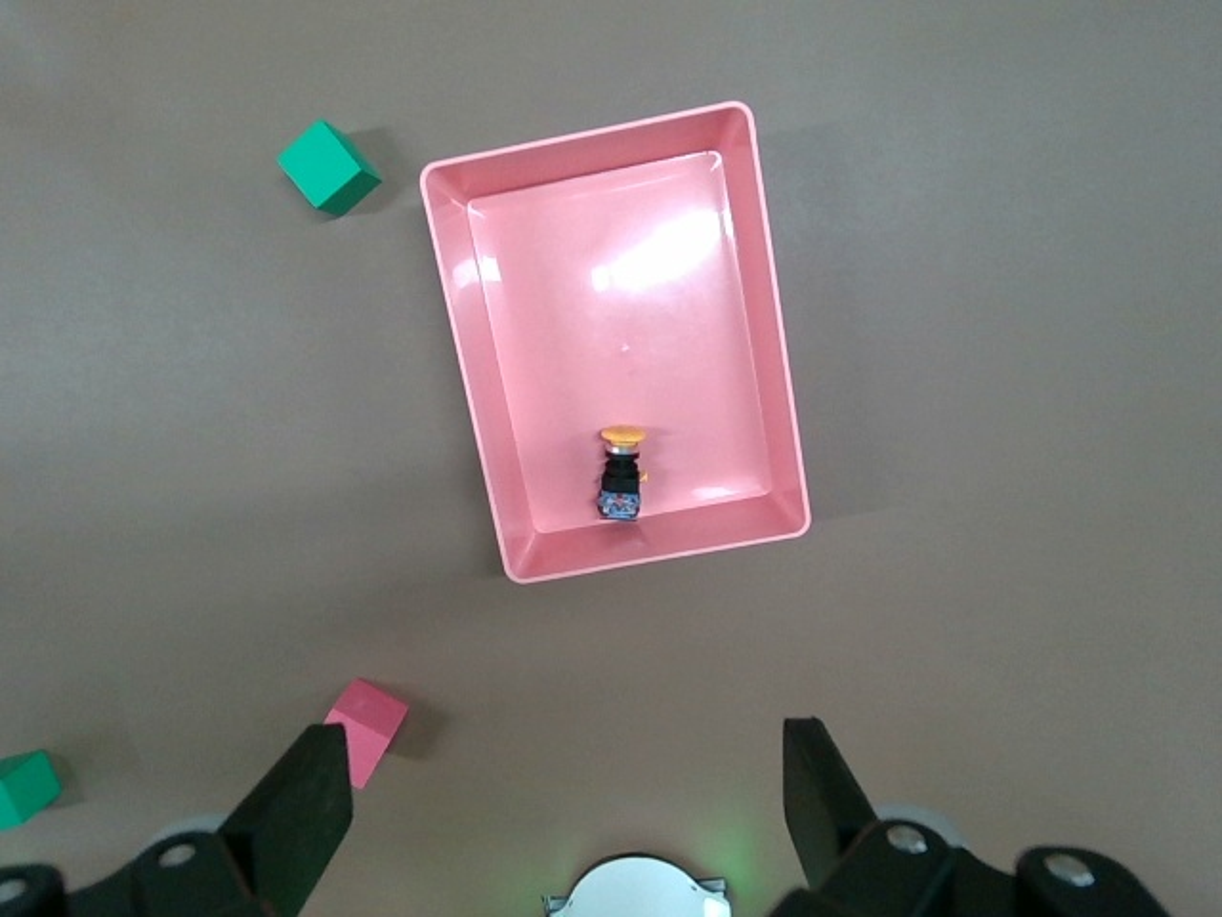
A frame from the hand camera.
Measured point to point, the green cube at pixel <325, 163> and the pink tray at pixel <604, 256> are 23.0cm apart.
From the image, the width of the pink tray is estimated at 24.5cm.
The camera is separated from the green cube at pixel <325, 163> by 57.1cm.
